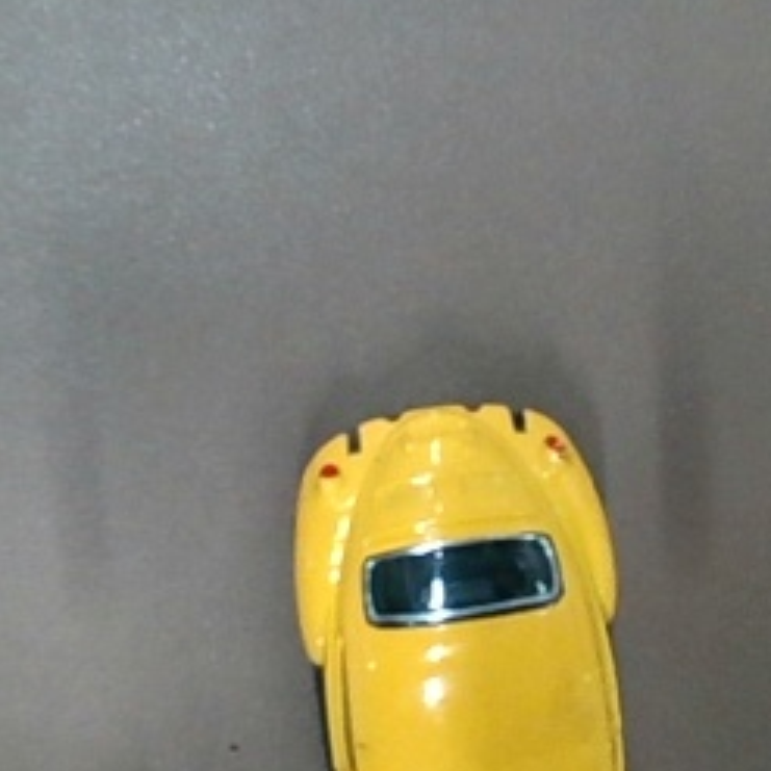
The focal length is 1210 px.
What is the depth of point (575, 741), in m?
0.173
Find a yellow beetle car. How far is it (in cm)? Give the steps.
Pixel: (454, 532)
Edges: (331, 765), (619, 726)
Apparent span = √((619 − 331)² + (765 − 726)²) = 291 px
Real span ≈ 4.3 cm
Distance from the camera = focal length × real span ÷ apparent span = 1210 × 4.3 ÷ 291 = 17.9 cm
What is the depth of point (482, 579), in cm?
17.2
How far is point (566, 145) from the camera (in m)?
0.187
